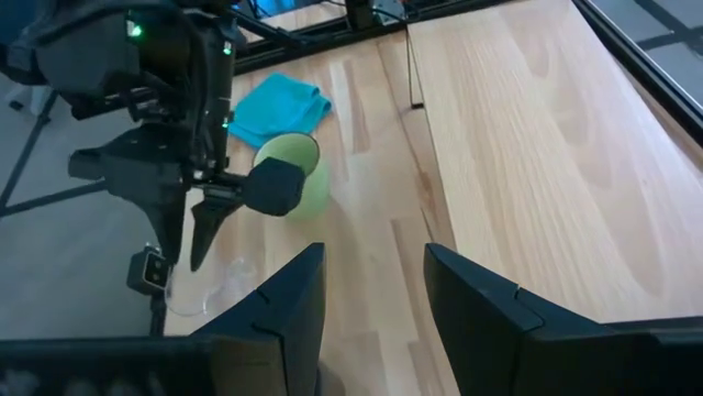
camera to the shelf board at (x=527, y=143) distance pls
A) 193 millimeters
B) 112 millimeters
C) 332 millimeters
Answer: C
Length of the straight line joining the shelf board at (x=527, y=143) and the surface at (x=54, y=243)?
A) 22109 millimeters
B) 4639 millimeters
C) 2125 millimeters
D) 10127 millimeters
Answer: C
How far is it from the surface at (x=669, y=289) over to the surface at (x=442, y=372)?
A) 118 millimeters
B) 217 millimeters
Answer: B
Calculate the distance from the surface at (x=114, y=210) to the surface at (x=124, y=188).
A) 1807 millimeters
B) 1115 millimeters
Answer: A
How far does the surface at (x=669, y=289) lie from the point of view of this shot?
A) 97 millimeters
B) 154 millimeters
C) 244 millimeters
Answer: C
Estimate depth: the surface at (x=114, y=210).
A) 5271 millimeters
B) 1743 millimeters
C) 3031 millimeters
Answer: B
Quick one: the surface at (x=26, y=151) nearer the lens than the surface at (x=540, y=248)?
A) Yes
B) No
Answer: B
Find the depth of the surface at (x=124, y=188).
A) 146 millimeters
B) 242 millimeters
C) 88 millimeters
Answer: B
